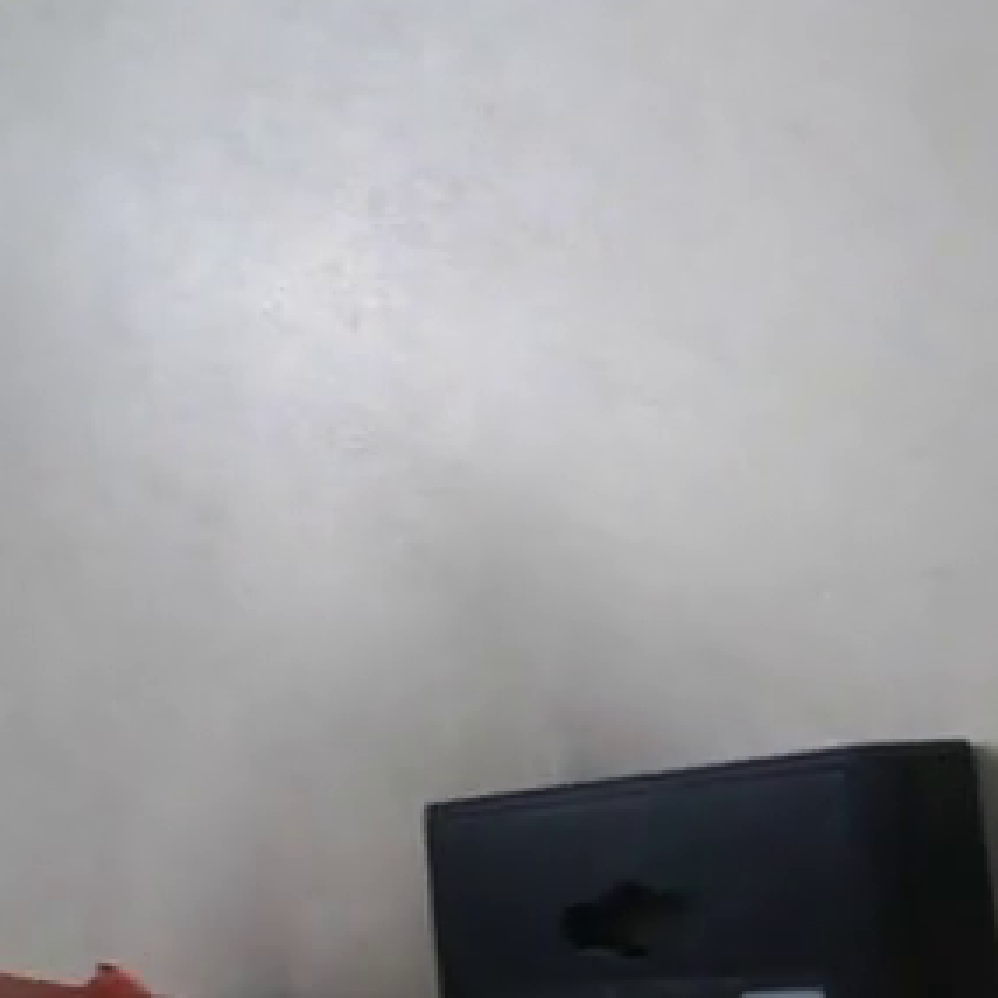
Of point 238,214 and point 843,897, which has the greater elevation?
Point 843,897.
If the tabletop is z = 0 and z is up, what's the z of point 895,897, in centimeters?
About 2.3cm.
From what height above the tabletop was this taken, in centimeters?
About 15.7cm.
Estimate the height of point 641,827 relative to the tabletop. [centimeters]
About 2.3cm.
